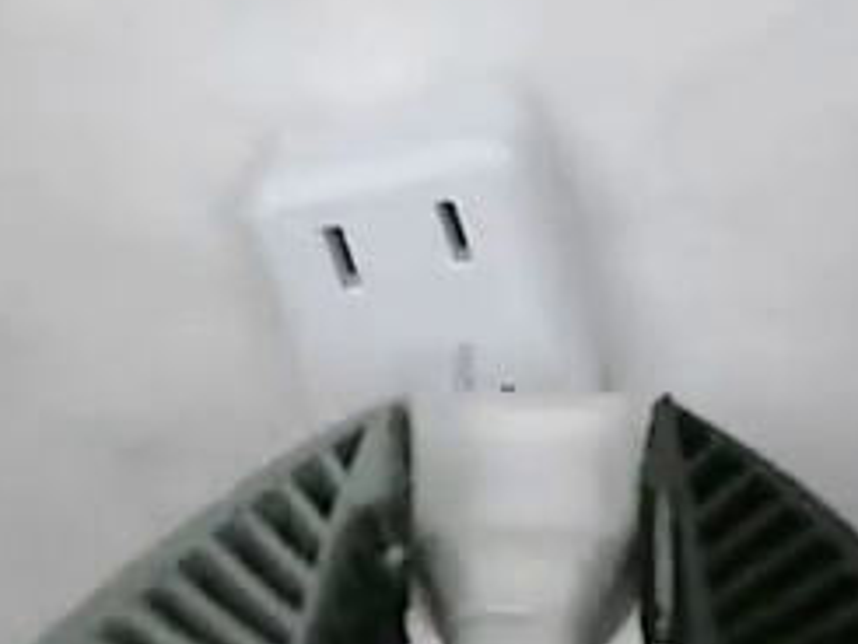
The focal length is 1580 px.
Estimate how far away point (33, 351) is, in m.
0.187
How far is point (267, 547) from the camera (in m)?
0.110
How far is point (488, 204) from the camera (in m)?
0.165
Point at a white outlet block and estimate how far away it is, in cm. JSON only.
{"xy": [414, 236], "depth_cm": 16.5}
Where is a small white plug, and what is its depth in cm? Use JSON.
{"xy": [523, 481], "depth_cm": 12.9}
